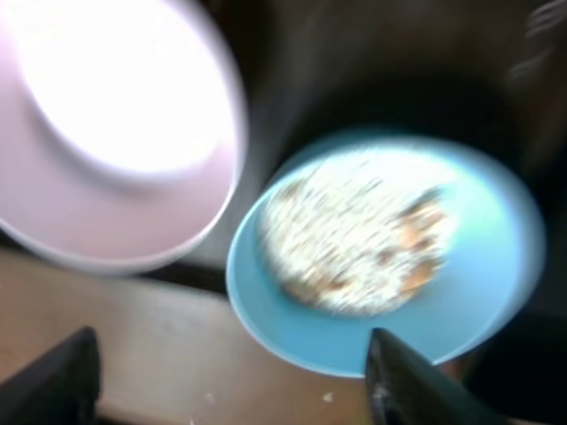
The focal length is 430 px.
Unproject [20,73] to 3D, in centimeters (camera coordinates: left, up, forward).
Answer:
(11.8, 6.2, 17.5)

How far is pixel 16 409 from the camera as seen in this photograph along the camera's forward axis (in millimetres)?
58

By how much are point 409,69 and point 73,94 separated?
146 mm

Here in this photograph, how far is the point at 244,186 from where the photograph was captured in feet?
0.682

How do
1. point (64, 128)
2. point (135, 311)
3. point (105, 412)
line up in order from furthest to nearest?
1. point (105, 412)
2. point (135, 311)
3. point (64, 128)

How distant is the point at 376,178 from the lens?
0.188 m

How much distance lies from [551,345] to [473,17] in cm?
18.9

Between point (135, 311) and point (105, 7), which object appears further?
point (135, 311)

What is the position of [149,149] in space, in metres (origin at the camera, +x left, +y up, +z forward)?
(0.063, 0.030, 0.195)

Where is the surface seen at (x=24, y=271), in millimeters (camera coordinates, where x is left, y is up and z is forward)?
(153, -35, 234)

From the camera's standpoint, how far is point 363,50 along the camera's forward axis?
7.00 inches

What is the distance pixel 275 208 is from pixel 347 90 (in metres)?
0.059

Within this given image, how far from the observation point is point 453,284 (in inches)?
7.95

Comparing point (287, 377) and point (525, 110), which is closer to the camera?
point (525, 110)

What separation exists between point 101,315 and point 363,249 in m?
0.164

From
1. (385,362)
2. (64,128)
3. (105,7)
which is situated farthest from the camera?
(64,128)

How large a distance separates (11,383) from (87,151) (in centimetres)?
15.0

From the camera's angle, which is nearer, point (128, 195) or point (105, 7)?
point (105, 7)

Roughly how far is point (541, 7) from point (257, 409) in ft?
0.903

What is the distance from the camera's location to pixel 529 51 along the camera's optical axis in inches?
7.09

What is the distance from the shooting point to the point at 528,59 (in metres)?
0.182

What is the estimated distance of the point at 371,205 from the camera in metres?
0.194

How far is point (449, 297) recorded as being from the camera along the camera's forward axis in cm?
20.3
